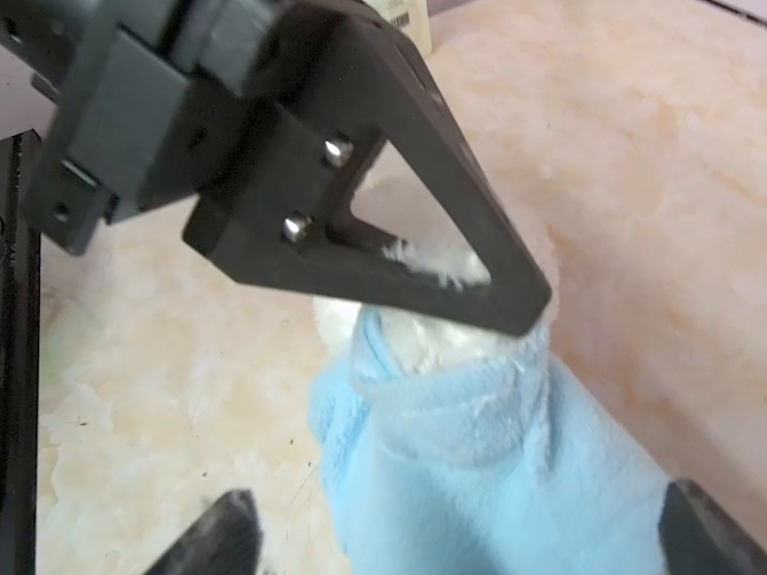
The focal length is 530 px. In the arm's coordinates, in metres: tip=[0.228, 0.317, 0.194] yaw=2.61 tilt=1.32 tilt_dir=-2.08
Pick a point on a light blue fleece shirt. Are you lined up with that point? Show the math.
Light blue fleece shirt: pixel (491, 487)
Where the gripper would land if lowered straight down: below the image
Error right in the image ~ 0.007 m
Error up in the image ~ 0.022 m
Image right, in the arm's axes = (cos(yaw), sin(yaw)) = (cos(2.61), sin(2.61)) = (-0.862, 0.507)
Image up, in the arm's axes = (-sin(yaw), cos(yaw)) = (-0.507, -0.862)
Move = error right * image right + error up * image up = 0.007 * (-0.862, 0.507) + 0.022 * (-0.507, -0.862) = (-0.017, -0.015) m
Target = tip + move = (0.228, 0.317) + (-0.017, -0.015) = (0.211, 0.302) m
Distance to move = sqrt((-0.017)**2 + (-0.015)**2) = 0.023 m
Lined up (within 0.02 m)? 0.023 >= 0.02, so no
